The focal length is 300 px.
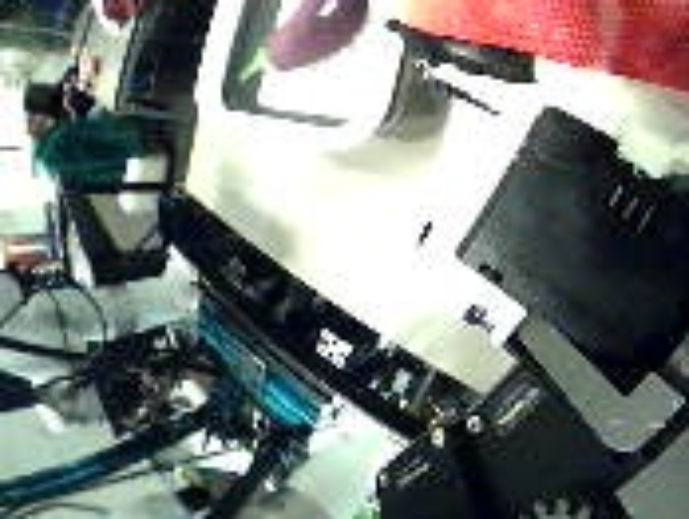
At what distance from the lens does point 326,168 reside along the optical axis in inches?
16.52

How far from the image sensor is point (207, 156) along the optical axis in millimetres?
593

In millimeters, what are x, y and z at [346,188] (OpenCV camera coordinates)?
(2, -98, 407)

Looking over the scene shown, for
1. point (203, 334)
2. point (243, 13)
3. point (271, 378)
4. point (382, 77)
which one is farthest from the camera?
point (203, 334)

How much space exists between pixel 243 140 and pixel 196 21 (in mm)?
2065

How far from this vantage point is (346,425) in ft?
1.335

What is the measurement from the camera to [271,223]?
0.508m

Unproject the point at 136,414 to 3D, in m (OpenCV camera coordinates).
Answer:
(-0.428, 0.336, 0.523)

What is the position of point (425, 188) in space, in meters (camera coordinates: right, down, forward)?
(0.097, -0.084, 0.342)

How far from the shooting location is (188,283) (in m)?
0.583

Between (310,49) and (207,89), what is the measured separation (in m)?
0.190

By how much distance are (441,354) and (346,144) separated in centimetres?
28.7

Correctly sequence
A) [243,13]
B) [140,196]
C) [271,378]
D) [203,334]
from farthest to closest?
[140,196] > [203,334] > [271,378] > [243,13]

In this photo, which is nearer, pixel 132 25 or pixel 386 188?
pixel 386 188

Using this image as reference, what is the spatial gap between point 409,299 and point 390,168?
17.1 centimetres

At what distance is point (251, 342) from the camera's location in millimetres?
510

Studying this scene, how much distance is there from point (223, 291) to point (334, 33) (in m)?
0.466

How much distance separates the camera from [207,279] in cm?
56.1

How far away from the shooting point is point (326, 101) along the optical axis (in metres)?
0.362

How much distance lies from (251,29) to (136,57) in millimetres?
1134

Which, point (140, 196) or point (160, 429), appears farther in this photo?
point (140, 196)

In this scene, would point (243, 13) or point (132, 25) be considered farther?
point (132, 25)

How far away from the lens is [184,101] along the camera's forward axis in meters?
1.793
